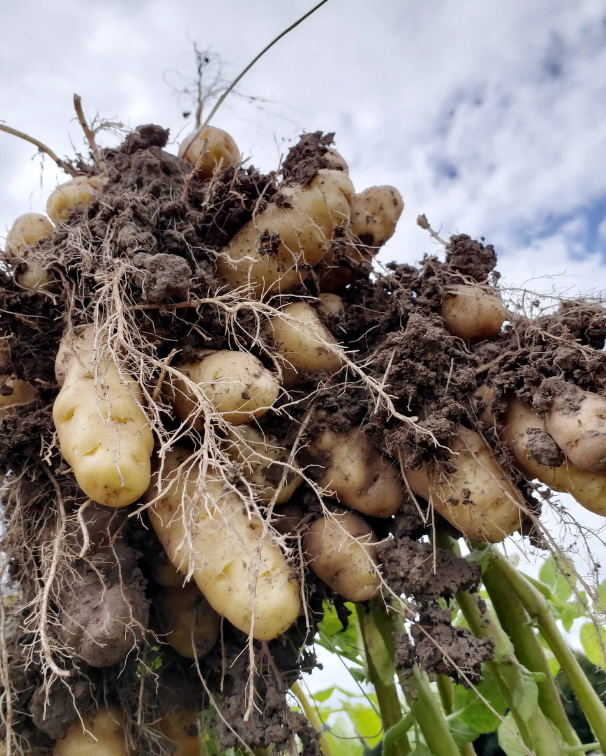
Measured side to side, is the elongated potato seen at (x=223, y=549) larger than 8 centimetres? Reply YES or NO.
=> NO
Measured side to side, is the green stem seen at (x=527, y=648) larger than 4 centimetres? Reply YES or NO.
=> NO
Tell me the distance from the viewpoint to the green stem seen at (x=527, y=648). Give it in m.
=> 0.50
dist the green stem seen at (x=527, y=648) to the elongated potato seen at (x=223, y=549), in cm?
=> 20
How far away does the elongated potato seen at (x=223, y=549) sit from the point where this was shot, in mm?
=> 425
